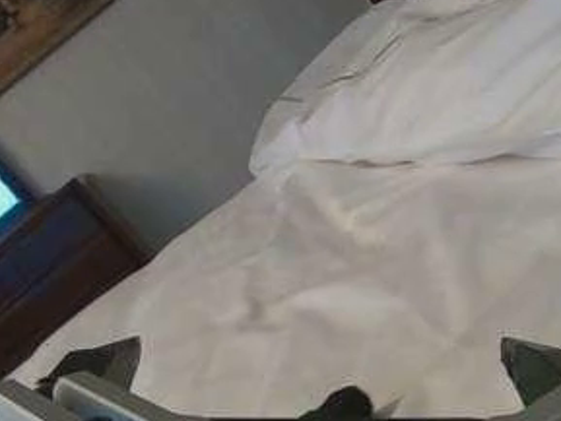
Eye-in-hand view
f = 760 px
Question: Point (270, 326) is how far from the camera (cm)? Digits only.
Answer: 63.4

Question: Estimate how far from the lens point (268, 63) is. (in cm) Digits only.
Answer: 354.9

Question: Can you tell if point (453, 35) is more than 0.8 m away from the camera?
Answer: No

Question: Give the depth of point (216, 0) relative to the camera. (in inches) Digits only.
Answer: 137.2

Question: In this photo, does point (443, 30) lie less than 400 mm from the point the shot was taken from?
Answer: No

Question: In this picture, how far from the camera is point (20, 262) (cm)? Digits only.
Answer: 295.4

